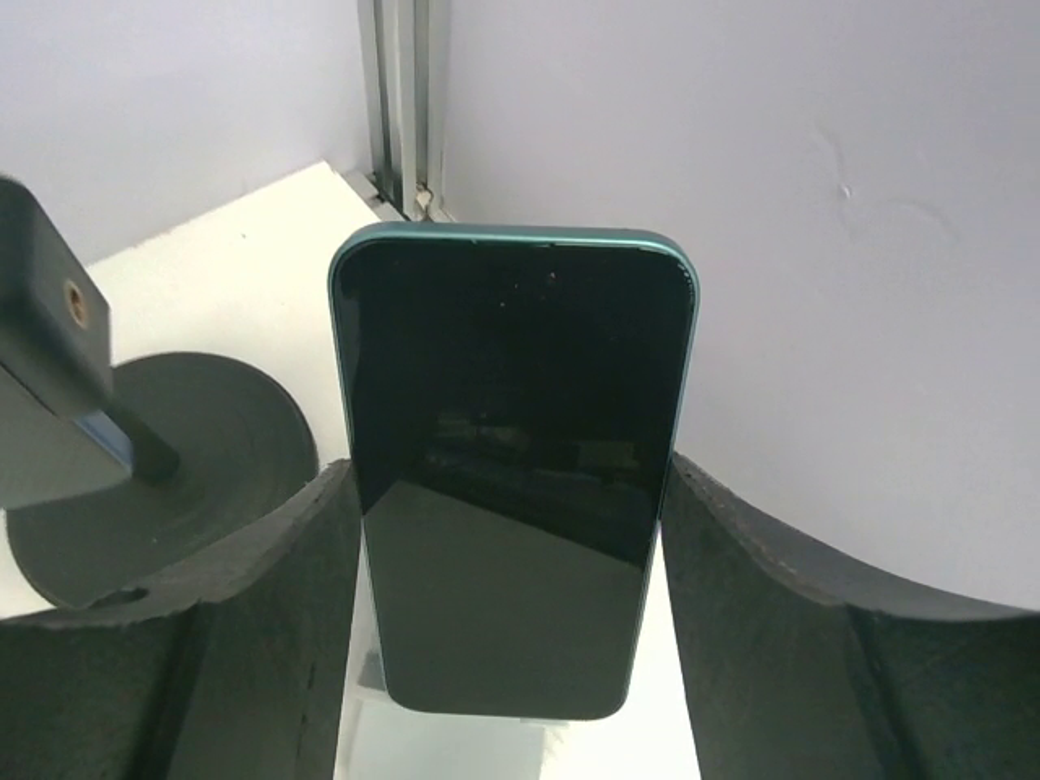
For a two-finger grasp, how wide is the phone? 0.067 metres
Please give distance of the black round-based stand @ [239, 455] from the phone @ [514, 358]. 0.173 metres
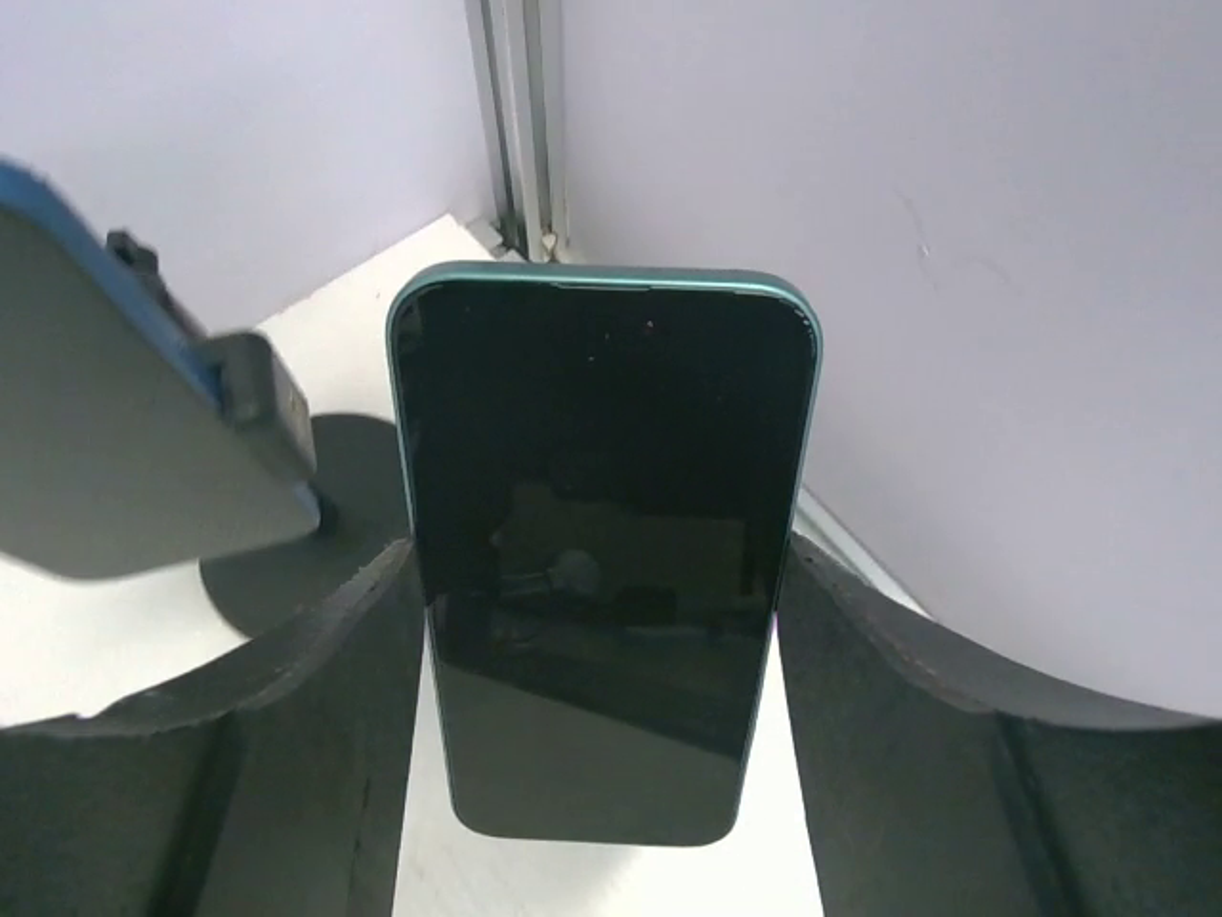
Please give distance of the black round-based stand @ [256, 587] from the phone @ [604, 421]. 0.244 metres
